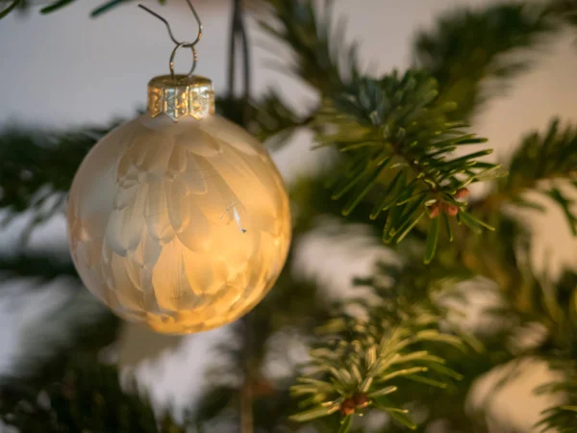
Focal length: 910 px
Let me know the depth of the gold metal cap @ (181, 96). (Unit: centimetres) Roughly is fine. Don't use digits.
twenty-five centimetres
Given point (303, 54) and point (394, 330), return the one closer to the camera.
point (394, 330)
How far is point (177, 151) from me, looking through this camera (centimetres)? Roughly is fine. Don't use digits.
twenty-four centimetres
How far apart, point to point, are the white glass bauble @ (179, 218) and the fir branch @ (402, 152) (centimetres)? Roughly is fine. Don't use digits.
six centimetres
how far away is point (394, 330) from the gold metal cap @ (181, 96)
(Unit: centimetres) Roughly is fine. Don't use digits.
nine centimetres
